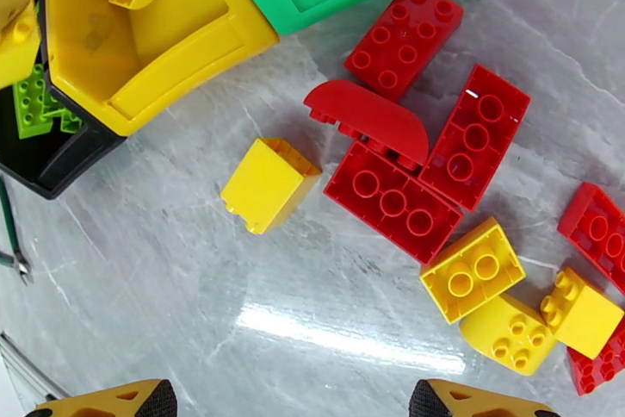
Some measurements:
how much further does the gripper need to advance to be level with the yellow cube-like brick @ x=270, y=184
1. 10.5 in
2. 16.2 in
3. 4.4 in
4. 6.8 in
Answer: 3
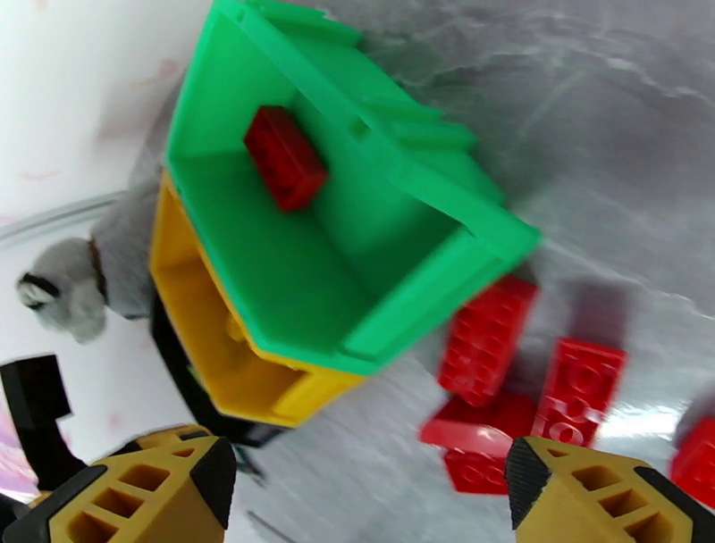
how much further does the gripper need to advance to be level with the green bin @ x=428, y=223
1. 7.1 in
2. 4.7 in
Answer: 2
